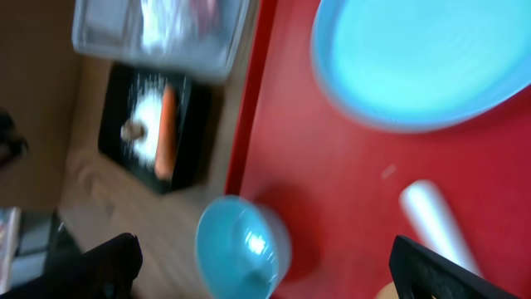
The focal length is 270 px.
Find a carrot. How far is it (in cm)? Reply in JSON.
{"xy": [167, 145], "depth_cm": 40.8}
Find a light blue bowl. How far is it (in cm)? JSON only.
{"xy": [242, 252], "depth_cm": 33.8}
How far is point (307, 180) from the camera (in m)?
0.289
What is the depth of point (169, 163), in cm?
39.8
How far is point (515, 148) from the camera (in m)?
0.189
